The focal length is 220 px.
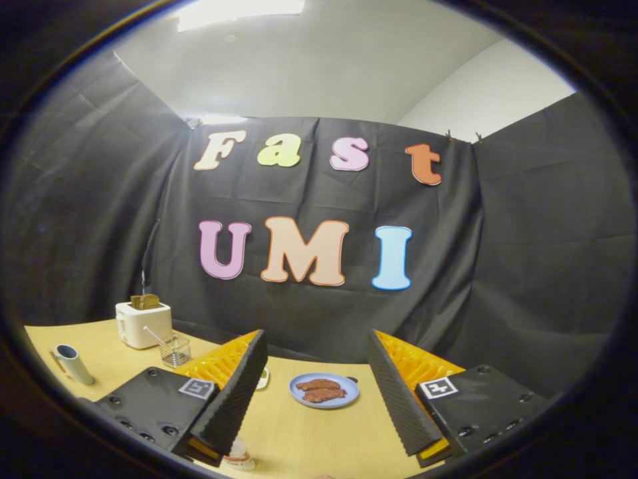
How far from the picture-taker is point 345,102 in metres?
1.697

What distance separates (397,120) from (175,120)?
2.180m

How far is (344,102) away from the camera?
1.699m

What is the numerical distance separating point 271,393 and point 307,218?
31.27 inches

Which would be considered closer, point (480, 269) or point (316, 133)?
point (480, 269)

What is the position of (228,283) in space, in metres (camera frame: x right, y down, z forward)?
(-0.436, 0.238, 0.962)

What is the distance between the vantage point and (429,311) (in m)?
0.796

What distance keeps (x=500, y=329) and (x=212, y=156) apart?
175.6 centimetres

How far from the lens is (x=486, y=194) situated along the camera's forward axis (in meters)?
0.780

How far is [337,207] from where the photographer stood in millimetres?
954

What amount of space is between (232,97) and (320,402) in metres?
1.946

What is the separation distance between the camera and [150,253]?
1.056m

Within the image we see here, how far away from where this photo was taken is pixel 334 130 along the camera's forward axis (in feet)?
3.494

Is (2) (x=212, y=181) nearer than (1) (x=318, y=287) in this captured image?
No

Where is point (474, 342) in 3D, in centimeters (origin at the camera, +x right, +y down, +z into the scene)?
(63.6, 47.6, 62.1)

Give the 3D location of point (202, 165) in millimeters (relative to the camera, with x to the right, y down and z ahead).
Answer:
(-721, -532, 1141)

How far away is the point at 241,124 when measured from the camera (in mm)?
1191

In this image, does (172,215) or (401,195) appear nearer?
(401,195)

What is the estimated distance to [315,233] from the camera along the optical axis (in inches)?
37.07

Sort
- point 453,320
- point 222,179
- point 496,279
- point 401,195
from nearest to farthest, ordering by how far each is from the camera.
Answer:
point 496,279 → point 453,320 → point 401,195 → point 222,179

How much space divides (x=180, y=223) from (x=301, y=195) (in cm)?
73.2

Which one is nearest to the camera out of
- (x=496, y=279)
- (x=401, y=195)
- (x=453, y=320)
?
(x=496, y=279)

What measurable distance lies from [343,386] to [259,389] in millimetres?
258
